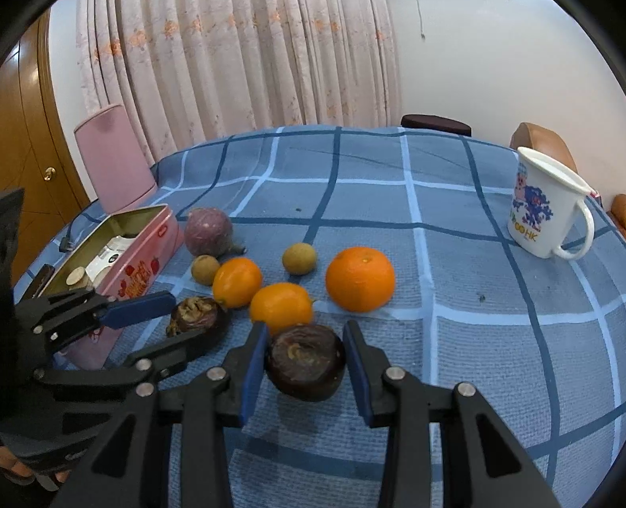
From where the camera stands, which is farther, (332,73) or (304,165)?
(332,73)

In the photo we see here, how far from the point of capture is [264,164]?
0.374m

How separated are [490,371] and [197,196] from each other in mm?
429

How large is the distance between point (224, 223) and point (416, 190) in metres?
0.228

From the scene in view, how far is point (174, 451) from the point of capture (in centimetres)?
8.5

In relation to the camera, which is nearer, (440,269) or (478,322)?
(478,322)

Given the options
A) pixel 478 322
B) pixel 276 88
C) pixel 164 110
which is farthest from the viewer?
pixel 276 88

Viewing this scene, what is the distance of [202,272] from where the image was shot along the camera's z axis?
0.616ft

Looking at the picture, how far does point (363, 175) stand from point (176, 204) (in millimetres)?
293

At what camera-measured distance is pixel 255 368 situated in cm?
8.3

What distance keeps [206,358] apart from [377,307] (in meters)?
0.120

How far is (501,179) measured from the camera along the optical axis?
263 mm

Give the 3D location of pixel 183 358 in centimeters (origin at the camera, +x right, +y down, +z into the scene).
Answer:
(-6.7, 5.4, 10.5)

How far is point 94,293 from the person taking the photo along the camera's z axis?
0.120 meters

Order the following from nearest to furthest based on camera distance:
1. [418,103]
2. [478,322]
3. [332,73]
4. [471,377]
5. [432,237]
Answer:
[471,377], [478,322], [432,237], [332,73], [418,103]

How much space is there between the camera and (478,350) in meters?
0.123

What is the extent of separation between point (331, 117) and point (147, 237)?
1678 mm

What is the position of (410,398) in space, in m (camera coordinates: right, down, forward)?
(0.031, 0.044, 0.062)

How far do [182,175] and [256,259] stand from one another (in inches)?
13.46

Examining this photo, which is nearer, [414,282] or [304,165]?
[414,282]

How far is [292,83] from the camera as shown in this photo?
3.793ft

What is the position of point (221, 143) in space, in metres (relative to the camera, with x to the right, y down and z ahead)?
(-0.173, -0.214, 0.410)

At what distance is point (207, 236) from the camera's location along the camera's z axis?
0.197 m
